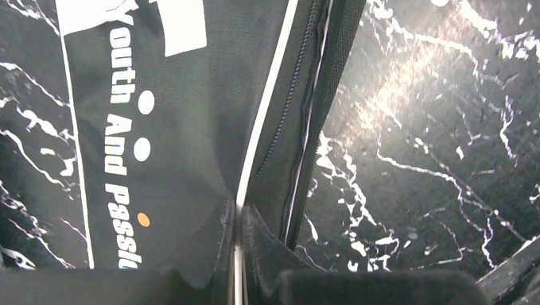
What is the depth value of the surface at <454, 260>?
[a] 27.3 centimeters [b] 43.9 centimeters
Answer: [a] 27.3 centimeters
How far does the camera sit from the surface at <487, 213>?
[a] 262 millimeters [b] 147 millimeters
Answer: [a] 262 millimeters
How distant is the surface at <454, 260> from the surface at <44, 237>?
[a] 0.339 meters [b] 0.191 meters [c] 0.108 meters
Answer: [a] 0.339 meters
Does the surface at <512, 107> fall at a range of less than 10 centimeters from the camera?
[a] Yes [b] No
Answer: [b] No
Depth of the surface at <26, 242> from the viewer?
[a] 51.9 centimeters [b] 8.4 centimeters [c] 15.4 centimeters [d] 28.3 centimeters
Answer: [d] 28.3 centimeters
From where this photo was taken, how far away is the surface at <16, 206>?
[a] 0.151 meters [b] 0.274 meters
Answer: [b] 0.274 meters
